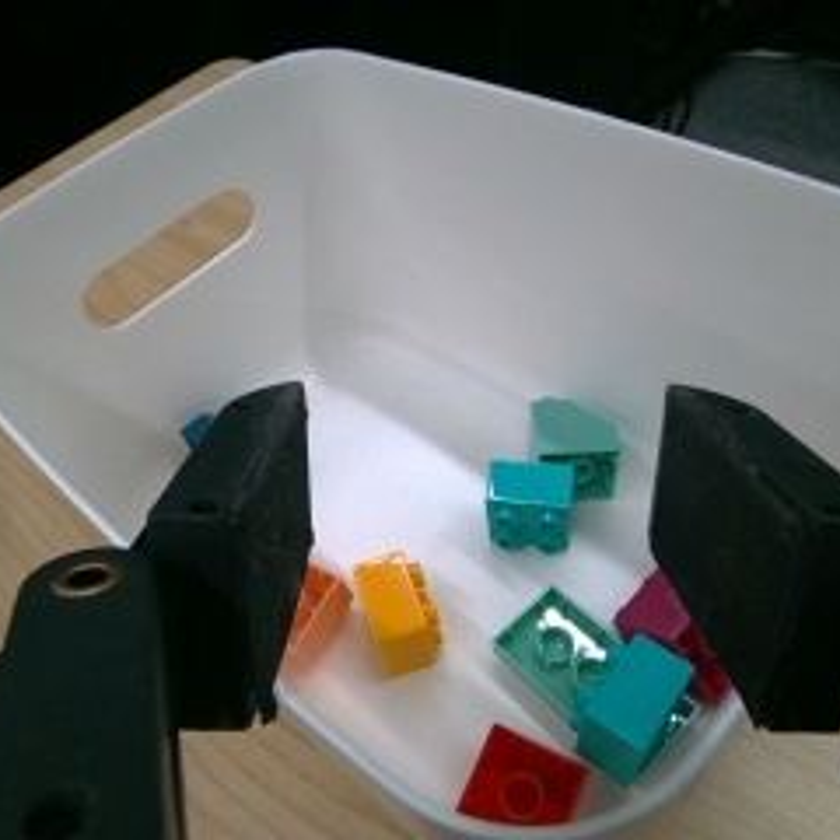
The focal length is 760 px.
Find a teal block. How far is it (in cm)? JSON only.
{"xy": [530, 488], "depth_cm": 28.1}
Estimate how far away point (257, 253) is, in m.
0.330
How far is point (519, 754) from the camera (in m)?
0.231
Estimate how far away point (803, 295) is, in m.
0.217
